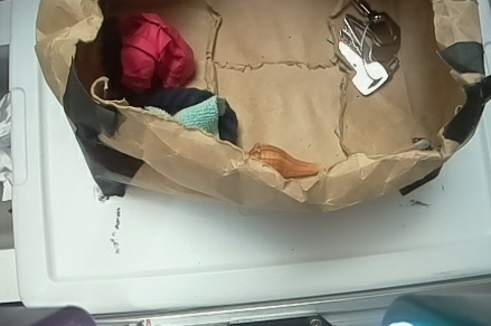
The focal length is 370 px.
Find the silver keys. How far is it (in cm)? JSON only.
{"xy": [368, 49], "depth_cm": 29.5}
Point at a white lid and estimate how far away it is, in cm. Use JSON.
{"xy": [282, 251], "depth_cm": 28.5}
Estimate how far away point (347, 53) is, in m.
0.298
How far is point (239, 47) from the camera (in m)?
0.302
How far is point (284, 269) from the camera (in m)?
0.283
